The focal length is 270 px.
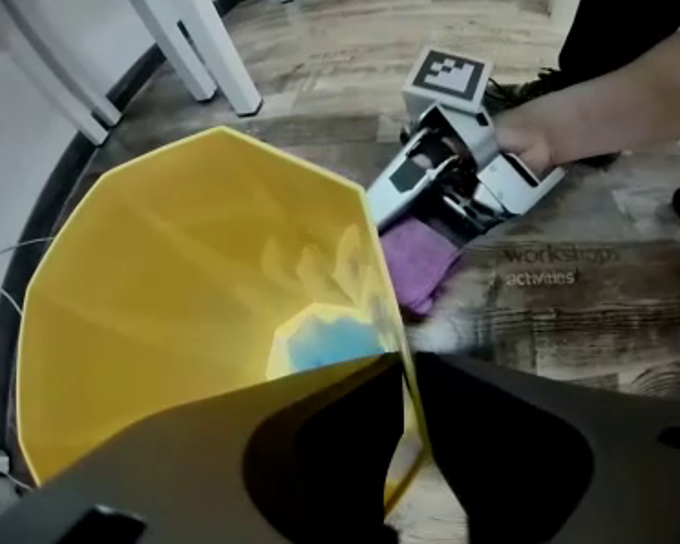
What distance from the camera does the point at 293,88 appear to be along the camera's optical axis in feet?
2.007

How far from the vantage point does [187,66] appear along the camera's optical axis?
590mm

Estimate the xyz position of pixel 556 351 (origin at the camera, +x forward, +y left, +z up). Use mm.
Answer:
(288, -272, -116)

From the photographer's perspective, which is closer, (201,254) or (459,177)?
(201,254)

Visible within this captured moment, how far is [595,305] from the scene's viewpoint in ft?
0.928

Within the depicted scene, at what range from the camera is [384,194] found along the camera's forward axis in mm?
190

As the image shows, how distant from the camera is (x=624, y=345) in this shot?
0.254m

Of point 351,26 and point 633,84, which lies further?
point 351,26

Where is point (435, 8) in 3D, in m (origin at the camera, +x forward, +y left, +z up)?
(0.617, -0.272, 0.868)

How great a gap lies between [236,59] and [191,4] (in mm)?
156

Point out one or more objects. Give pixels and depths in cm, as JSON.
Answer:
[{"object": "cloth", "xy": [417, 267], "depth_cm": 20.9}]

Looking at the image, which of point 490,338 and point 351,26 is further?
point 351,26

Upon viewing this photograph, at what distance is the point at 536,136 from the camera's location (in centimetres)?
17.5

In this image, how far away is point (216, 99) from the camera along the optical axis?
697mm

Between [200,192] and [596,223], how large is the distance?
504mm

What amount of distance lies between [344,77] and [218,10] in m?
1.132

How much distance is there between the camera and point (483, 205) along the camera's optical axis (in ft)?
0.623

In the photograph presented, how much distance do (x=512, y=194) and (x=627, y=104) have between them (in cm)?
14.1
